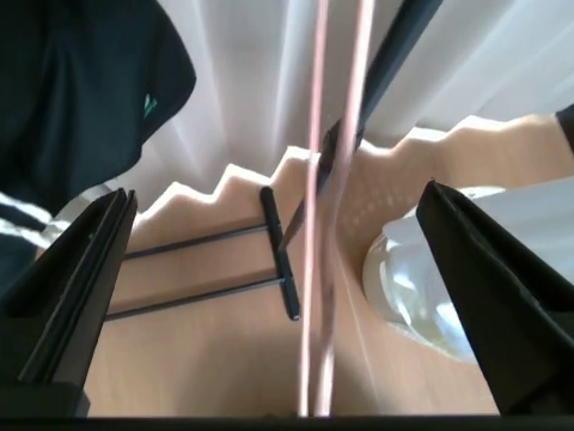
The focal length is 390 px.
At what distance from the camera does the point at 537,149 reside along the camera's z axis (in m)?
1.34

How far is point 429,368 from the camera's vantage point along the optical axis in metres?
1.16

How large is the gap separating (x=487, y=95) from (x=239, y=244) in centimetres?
78.5

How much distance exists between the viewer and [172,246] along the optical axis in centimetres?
115.3

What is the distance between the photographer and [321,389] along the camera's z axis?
1099mm

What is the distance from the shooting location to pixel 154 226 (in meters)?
1.17

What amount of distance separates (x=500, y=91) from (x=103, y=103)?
102.0 centimetres

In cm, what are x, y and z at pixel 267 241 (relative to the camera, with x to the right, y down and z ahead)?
(-6.1, 7.9, 119.6)

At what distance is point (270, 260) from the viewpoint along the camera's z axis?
1184 mm

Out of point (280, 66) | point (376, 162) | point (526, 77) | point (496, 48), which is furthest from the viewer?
point (376, 162)

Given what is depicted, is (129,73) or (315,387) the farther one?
(315,387)

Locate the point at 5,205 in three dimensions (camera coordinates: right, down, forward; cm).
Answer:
(-21.0, -0.8, 27.3)

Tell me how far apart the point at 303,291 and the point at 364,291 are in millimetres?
183

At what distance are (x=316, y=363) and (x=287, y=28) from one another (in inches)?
35.28

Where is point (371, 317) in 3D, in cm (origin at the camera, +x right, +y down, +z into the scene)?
(24.5, 30.1, 117.6)

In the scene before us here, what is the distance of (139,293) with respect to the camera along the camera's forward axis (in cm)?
112.1

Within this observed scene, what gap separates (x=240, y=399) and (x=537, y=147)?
121.4 cm

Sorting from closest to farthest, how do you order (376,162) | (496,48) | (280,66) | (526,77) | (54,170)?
(54,170) < (280,66) < (496,48) < (526,77) < (376,162)

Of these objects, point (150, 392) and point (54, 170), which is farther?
point (150, 392)

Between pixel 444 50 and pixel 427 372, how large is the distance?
0.86 metres

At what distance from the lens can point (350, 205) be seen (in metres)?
1.25

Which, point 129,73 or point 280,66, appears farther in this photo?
point 280,66

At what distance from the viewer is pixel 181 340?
1.11 m
